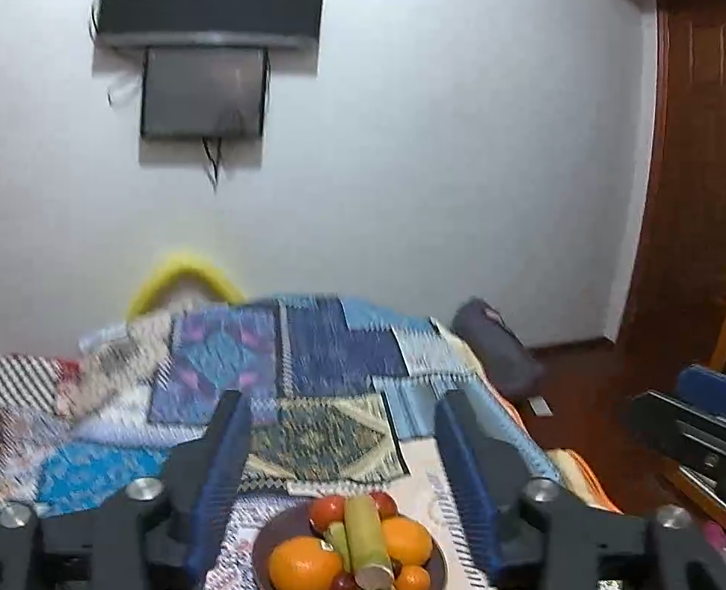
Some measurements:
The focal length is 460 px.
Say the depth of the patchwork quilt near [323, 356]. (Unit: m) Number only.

0.78

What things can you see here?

I can see a plate of fruit, a patchwork cloth, two dark wall-mounted screens, a yellow arched object, a dark rolled-up bundle, a brown wooden door and gripper fingers.

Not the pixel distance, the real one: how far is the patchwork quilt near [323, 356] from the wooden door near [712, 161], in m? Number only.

1.96

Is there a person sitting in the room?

No, nobody can be seen in the room.

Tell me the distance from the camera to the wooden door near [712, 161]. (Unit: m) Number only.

1.57

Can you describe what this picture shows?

A robot gripper's dark fingers reach toward a plate of fruit on a patchwork-covered surface, in a room with a pale wall and dark screens mounted on it.

